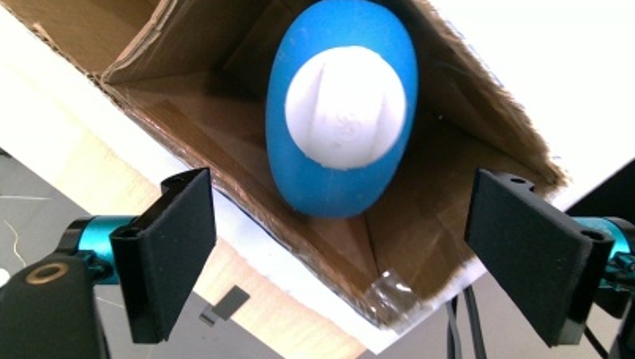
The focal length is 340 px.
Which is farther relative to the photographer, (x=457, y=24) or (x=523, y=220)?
(x=457, y=24)

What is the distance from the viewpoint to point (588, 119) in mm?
282

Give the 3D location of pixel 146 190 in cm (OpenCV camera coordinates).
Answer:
(-16.6, 1.1, 32.8)

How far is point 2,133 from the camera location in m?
0.316

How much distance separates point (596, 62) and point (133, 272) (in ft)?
1.119

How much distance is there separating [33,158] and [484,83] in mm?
390

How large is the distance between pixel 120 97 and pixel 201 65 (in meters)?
0.095

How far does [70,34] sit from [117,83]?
0.105ft

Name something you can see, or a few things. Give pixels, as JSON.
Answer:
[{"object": "white cap", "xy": [345, 109]}]

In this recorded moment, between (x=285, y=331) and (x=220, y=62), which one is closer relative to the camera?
(x=220, y=62)

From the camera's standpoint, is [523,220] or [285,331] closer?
[523,220]

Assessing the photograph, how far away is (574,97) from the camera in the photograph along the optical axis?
277mm

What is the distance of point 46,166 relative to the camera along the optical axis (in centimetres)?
32.6

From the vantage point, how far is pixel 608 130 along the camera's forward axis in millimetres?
284

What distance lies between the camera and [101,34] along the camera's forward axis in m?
0.152

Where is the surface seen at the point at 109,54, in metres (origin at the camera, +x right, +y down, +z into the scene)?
(-0.087, -0.052, 0.142)

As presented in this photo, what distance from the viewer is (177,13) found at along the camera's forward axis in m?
0.120

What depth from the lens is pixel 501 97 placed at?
0.386 feet
